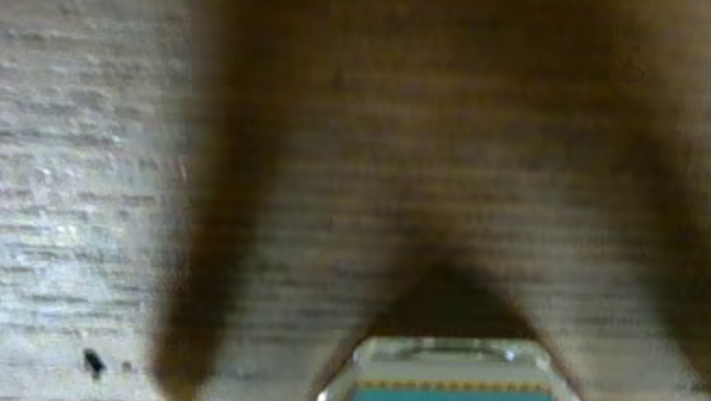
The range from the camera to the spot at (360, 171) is 0.082 m.
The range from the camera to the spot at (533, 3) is 0.066 m.
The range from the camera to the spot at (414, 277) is 0.090 m.
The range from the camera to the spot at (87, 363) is 0.108 m.
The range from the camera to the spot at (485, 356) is 0.090 m.
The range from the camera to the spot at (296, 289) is 0.094 m.
